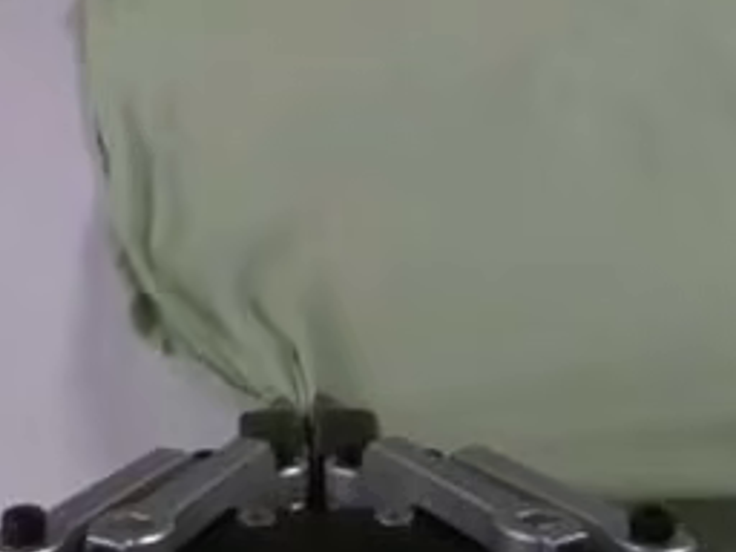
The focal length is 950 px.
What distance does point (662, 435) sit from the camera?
0.297 m

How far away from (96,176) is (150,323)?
0.103m

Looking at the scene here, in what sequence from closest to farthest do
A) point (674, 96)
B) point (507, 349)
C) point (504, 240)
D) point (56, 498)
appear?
point (56, 498) → point (507, 349) → point (504, 240) → point (674, 96)

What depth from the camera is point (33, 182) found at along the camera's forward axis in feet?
1.334

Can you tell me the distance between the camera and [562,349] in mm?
328

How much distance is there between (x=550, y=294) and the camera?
35.0 cm

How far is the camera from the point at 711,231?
1.241 ft

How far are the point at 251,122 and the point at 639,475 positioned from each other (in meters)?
0.233

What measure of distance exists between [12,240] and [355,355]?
0.155 m

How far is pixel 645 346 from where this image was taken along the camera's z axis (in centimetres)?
32.9

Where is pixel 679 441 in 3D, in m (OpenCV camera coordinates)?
(0.090, 0.047, 0.295)

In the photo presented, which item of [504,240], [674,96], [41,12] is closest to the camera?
[504,240]

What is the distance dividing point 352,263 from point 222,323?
0.191 feet

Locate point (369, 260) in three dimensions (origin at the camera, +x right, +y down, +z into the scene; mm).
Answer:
(0, -6, 362)

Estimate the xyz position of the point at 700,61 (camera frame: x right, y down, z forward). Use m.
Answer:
(0.165, -0.108, 0.492)

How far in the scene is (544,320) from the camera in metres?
0.339

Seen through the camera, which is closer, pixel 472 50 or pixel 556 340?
pixel 556 340

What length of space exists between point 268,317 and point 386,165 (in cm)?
10.8

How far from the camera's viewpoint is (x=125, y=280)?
1.172 feet

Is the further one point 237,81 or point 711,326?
point 237,81

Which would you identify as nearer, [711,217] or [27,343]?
[27,343]

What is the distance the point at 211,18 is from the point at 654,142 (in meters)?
0.248

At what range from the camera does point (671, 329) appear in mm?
337
